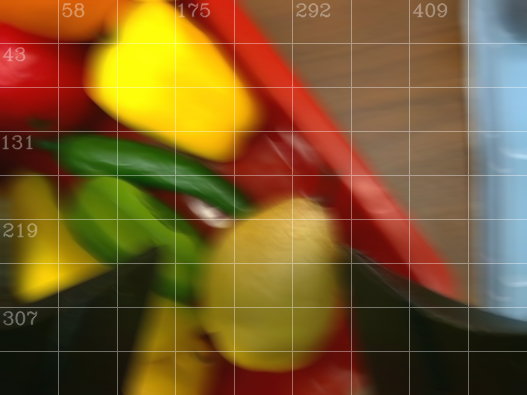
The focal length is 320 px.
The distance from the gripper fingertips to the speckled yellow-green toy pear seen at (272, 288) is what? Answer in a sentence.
From the fingertips, the distance to the speckled yellow-green toy pear seen at (272, 288) comes to 0.9 inches.
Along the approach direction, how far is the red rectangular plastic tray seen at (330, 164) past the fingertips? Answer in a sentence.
Looking down the gripper's axis, the fingertips are behind the red rectangular plastic tray seen at (330, 164) by 1.1 inches.
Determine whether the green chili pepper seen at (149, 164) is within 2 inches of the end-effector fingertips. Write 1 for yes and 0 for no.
0
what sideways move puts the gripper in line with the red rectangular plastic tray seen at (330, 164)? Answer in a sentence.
Measured sideways from the fingers, the position of the red rectangular plastic tray seen at (330, 164) is 1.4 inches to the right.
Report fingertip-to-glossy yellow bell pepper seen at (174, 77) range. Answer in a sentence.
From the end effector fingertips to the glossy yellow bell pepper seen at (174, 77) it is 3.6 inches.
